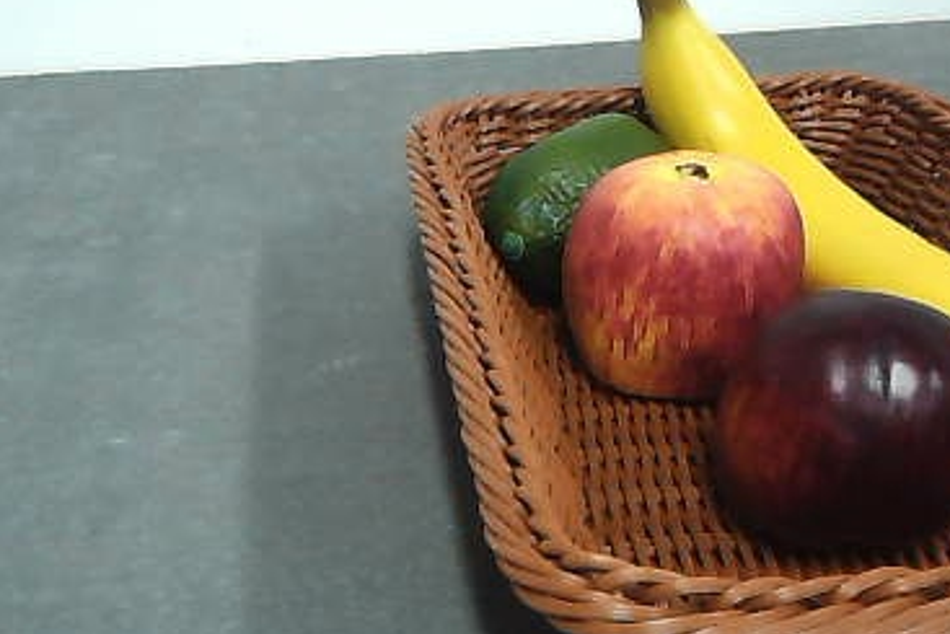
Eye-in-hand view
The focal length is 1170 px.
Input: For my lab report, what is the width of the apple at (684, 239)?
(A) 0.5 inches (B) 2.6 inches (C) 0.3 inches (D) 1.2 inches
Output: (B)
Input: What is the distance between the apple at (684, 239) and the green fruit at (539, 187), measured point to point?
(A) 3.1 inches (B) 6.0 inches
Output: (A)
